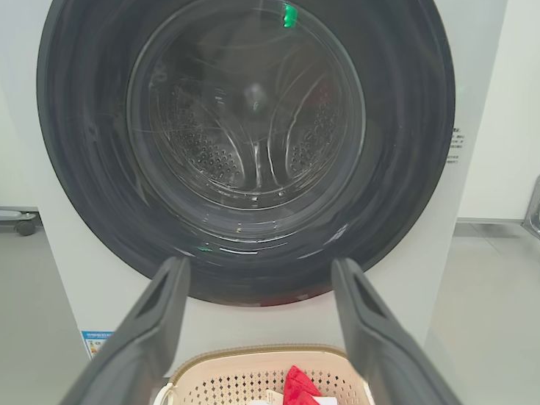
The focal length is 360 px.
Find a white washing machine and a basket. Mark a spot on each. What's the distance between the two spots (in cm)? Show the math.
White washing machine: pixel (246, 85), depth ≈ 45.2 cm
Basket: pixel (223, 379), depth ≈ 52.7 cm
Offset in the image plane ≈ 40.9 cm
Depth offset = 52.7 - 45.2 = 7.5 cm
Distance = √(offset in the image plane² + depth offset²) = √(40.9² + 7.5²) = 41.6 cm
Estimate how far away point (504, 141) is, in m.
0.999
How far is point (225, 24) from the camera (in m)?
0.402
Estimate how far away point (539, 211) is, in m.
1.079
